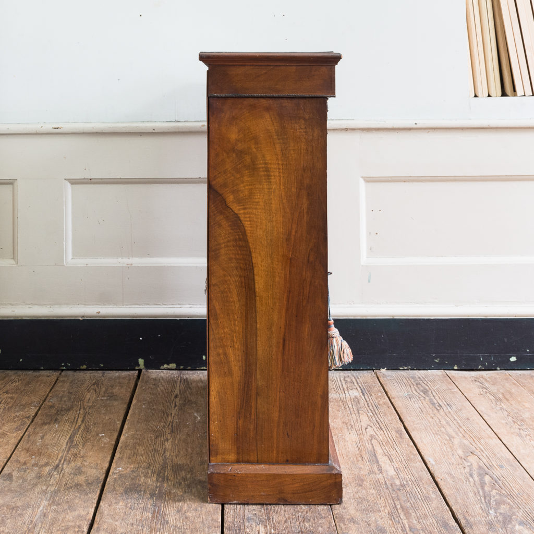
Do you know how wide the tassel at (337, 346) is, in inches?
Something like 1.9 in.
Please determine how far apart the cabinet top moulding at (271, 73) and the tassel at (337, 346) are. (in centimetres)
It's about 66.8 cm.
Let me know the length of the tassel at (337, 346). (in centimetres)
close to 23.1 cm
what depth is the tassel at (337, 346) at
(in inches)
74.2 in.
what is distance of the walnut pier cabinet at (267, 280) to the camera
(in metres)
Estimated at 1.738 m.
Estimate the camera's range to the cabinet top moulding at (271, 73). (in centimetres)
169.6 cm, roughly.
